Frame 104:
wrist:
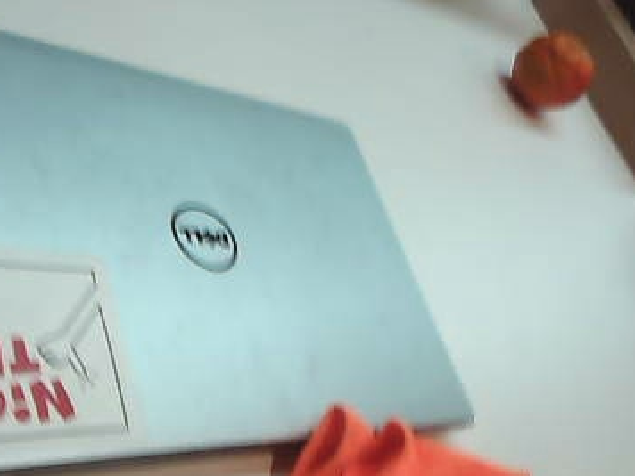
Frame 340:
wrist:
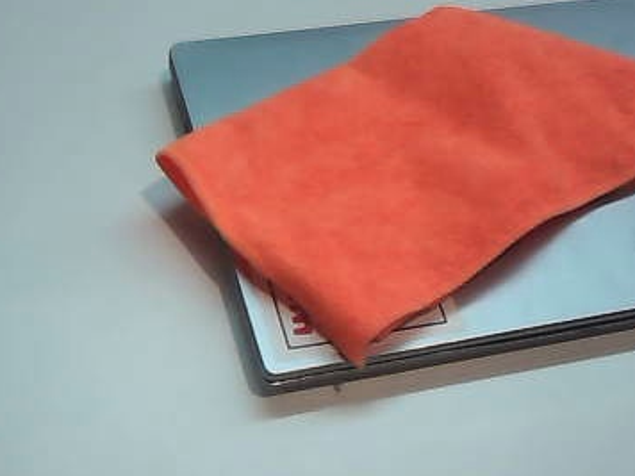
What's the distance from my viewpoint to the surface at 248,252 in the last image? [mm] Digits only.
371
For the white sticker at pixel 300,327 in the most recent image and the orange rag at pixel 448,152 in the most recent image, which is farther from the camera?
orange rag
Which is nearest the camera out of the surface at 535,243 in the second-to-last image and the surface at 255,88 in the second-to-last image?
surface at 255,88 in the second-to-last image
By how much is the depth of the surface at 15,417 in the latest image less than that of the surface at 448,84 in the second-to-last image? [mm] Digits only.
451
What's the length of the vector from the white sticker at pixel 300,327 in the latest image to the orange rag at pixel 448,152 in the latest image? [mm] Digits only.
127
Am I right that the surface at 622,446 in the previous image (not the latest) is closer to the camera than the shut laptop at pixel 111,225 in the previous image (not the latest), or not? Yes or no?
no
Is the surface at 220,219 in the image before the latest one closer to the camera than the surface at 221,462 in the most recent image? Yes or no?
no
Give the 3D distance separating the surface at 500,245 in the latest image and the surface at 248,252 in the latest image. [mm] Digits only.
116
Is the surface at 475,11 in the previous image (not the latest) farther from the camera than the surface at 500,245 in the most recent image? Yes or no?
yes
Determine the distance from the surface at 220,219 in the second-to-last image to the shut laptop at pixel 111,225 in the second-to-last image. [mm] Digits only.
71
